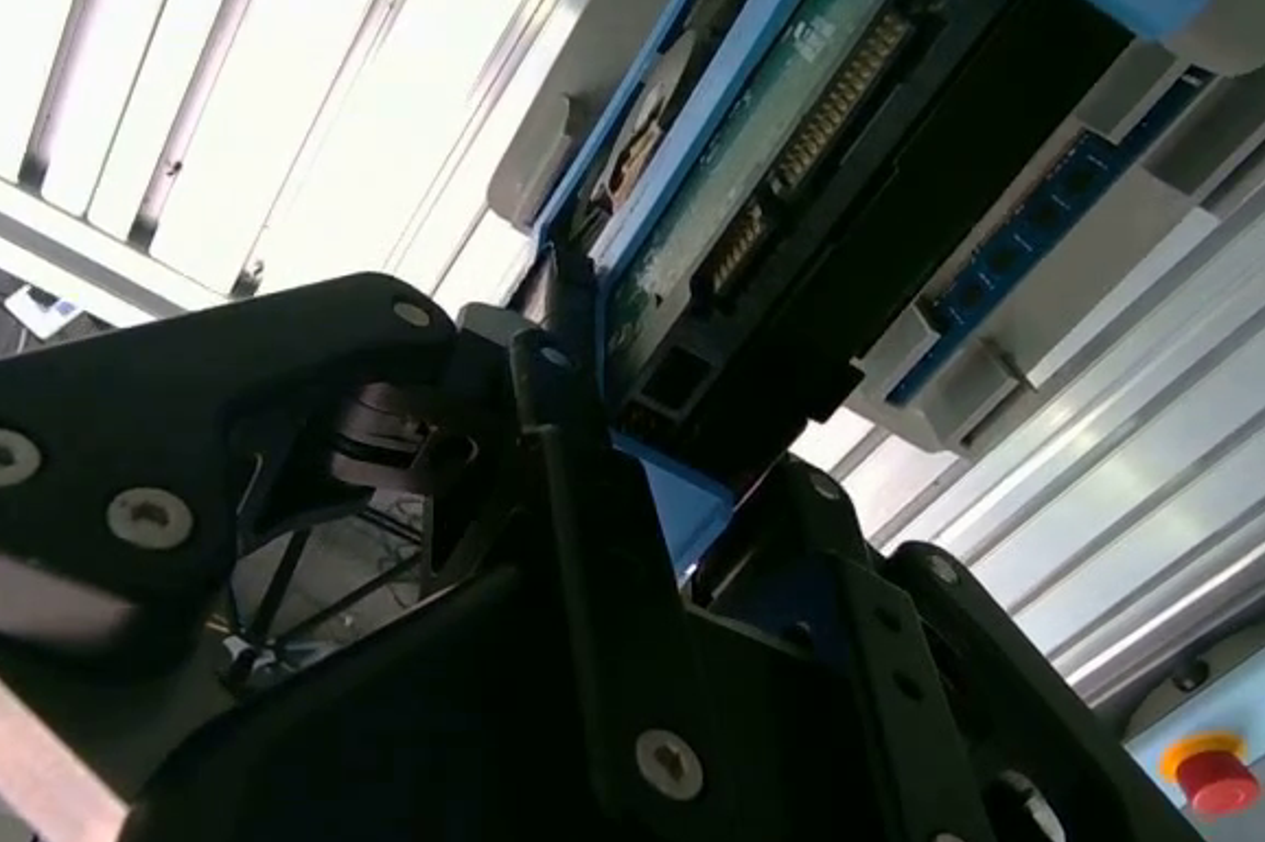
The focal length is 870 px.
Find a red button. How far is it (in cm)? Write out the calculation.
Location: (1222, 786)
Edge pixels: (1208, 752), (1228, 812)
Apparent span = sqrt((1228 - 1208)^2 + (812 - 752)^2) = 63 px
Real span ≈ 2.7 cm
Distance = focal length * real span / apparent span = 870 * 2.7 / 63 = 37.3 cm
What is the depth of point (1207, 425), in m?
0.345
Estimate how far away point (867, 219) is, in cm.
10.8
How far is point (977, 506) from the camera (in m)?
0.370
